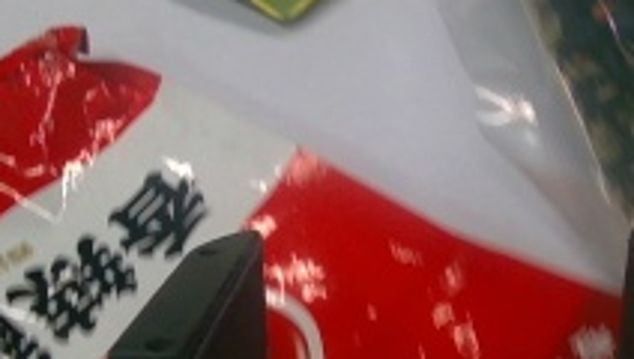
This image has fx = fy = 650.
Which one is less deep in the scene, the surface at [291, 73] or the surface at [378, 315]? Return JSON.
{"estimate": "surface at [378, 315]"}

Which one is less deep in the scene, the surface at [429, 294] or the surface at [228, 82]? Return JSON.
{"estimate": "surface at [429, 294]"}

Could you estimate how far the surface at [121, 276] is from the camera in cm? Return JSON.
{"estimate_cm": 17.3}

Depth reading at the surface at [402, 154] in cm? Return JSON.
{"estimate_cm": 18.7}

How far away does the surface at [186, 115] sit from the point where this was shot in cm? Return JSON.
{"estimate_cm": 19.9}

